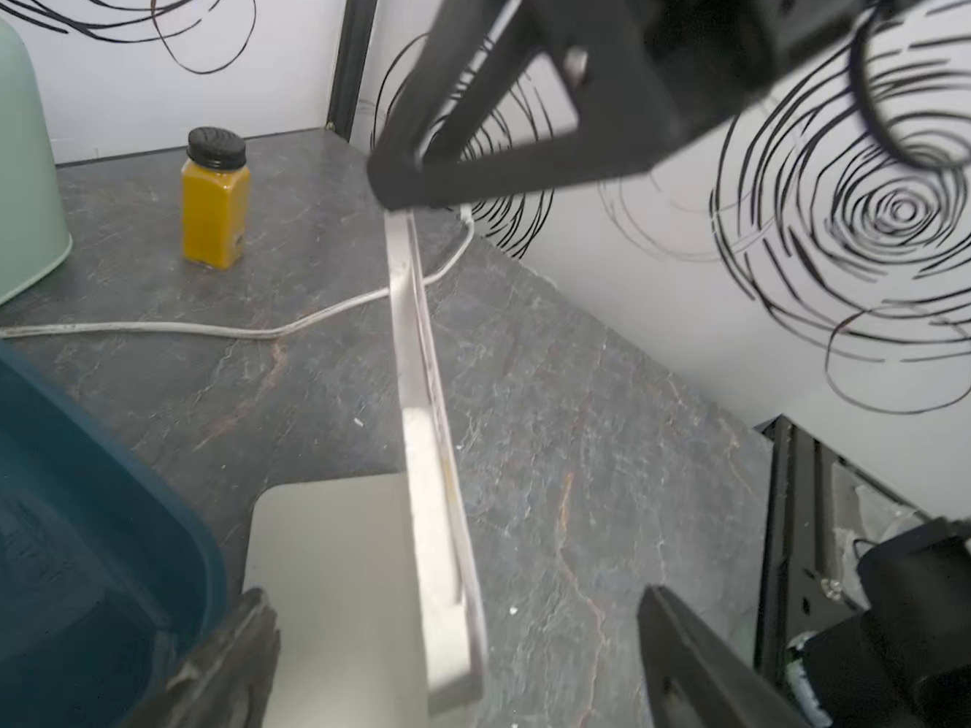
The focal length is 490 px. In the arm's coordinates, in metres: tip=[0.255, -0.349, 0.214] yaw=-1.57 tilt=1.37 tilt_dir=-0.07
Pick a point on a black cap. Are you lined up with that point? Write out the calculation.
Black cap: at (214, 147)
Spot straight below the gripper: (456, 601)
Gap right in the picture ≈ -0.163 m
Gap up in the picture ≈ 0.336 m
Picture right, in the arm's axes = (cos(yaw), sin(yaw)) = (cos(-1.57), sin(-1.57)) = (0.001, -1.000)
Picture up, in the arm's axes = (-sin(yaw), cos(yaw)) = (1.000, 0.001)
Move = gap right · picture right + gap up · picture up = -0.163 · (0.001, -1.000) + 0.336 · (1.000, 0.001) = (0.336, 0.163) m
Goal = tip + move = (0.255, -0.349) + (0.336, 0.163) = (0.591, -0.186) m
Distance to move = √(0.336² + 0.163²) = 0.373 m
Lined up (within 0.02 m)? 0.373 ≥ 0.02, so no
